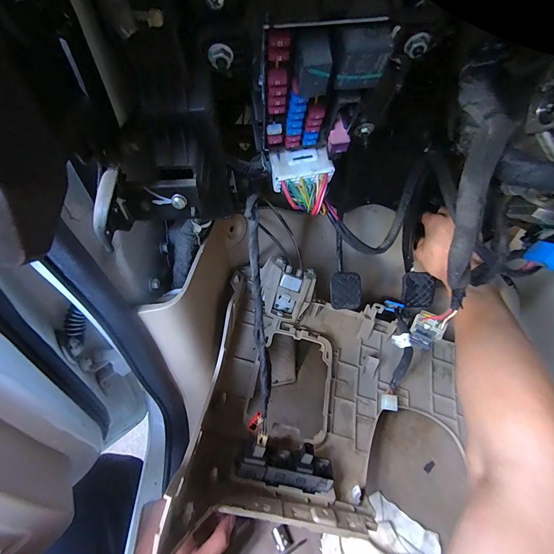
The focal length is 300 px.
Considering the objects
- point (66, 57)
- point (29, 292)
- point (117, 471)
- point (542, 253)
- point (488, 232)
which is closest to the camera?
point (66, 57)

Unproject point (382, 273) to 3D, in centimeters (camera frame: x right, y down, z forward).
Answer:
(22.4, -0.7, 63.8)

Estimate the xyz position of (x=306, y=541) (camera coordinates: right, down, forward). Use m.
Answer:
(0.042, 0.376, 0.427)

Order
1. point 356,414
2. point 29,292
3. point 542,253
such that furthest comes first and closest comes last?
1. point 356,414
2. point 29,292
3. point 542,253

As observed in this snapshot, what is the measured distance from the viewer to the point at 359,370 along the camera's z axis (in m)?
0.495

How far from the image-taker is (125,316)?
0.268m

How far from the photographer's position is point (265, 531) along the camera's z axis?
17.04 inches

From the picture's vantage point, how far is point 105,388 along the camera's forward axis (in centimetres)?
48.0

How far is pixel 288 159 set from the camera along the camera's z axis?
257 millimetres

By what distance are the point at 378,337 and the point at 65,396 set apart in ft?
1.509

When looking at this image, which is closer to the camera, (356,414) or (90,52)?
(90,52)

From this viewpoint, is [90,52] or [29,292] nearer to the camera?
[90,52]

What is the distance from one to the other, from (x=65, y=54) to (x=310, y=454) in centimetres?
40.6

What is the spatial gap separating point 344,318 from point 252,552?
362mm

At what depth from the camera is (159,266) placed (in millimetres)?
332

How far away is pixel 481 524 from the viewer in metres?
0.208

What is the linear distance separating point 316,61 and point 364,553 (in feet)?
1.784

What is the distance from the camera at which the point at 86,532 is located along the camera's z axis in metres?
0.490

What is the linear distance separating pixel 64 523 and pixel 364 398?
0.413 m

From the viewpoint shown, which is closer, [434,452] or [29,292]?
[29,292]

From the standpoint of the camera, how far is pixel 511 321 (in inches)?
13.11

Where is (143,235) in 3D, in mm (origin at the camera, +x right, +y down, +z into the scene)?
(-131, -41, 295)

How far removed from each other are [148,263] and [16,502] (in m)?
0.249
